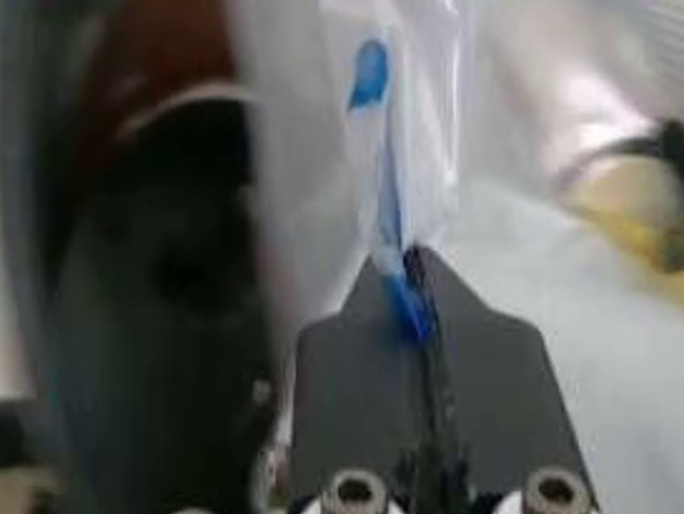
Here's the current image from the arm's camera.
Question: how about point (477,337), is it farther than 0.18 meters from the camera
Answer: no

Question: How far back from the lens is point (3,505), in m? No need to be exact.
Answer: about 0.56 meters

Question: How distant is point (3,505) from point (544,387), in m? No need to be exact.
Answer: about 0.54 meters

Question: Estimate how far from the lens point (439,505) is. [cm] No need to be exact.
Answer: about 10 centimeters

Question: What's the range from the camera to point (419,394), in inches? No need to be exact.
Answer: about 4 inches

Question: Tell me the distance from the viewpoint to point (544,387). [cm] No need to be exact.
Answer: about 11 centimeters

